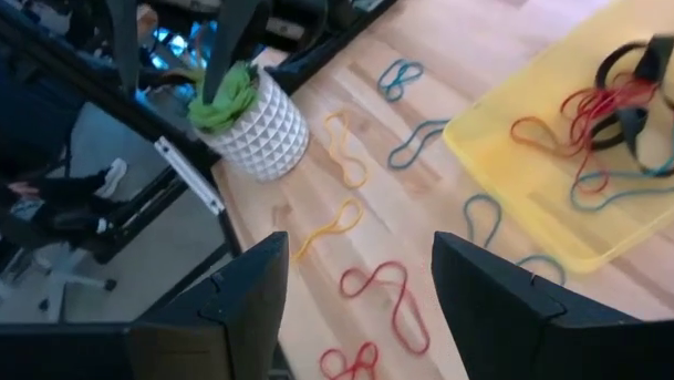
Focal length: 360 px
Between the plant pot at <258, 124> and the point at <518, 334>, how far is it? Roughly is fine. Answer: ~0.44 meters.
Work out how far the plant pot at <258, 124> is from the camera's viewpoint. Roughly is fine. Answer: ~0.48 meters.
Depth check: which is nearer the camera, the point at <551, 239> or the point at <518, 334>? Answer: The point at <518, 334>.
